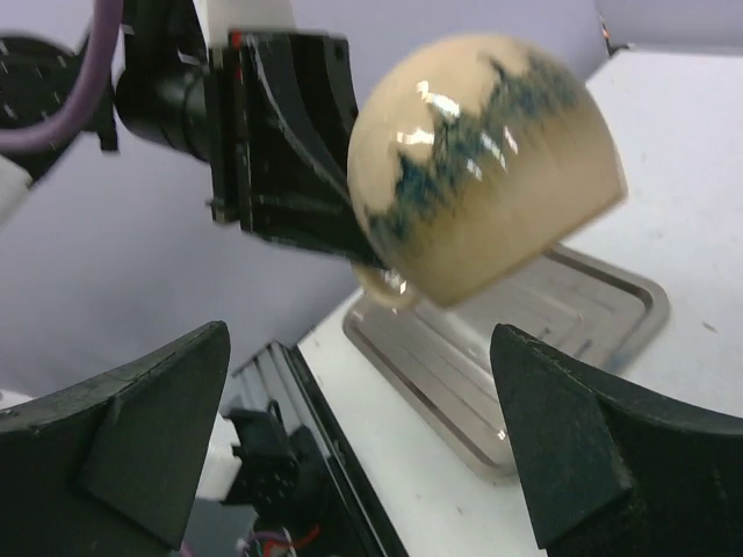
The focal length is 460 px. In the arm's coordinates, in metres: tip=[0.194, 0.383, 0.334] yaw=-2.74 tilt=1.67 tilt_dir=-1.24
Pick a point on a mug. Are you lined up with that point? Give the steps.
Mug: pixel (482, 226)
Where the gripper would land, going straight down: below the picture
Offset right in the picture ≈ 0.047 m
Offset up in the picture ≈ 0.024 m
Picture right, in the arm's axes = (cos(yaw), sin(yaw)) = (cos(-2.74), sin(-2.74)) = (-0.920, -0.391)
Picture up, in the arm's axes = (-sin(yaw), cos(yaw)) = (0.391, -0.920)
Move = offset right × picture right + offset up × picture up = 0.047 × (-0.920, -0.391) + 0.024 × (0.391, -0.920) = (-0.034, -0.040) m
Target = tip + move = (0.194, 0.383) + (-0.034, -0.040) = (0.160, 0.343) m
Length of the move = √((-0.034)² + (-0.040)²) = 0.052 m
Lined up (within 0.02 m)? 0.052 ≥ 0.02, so no
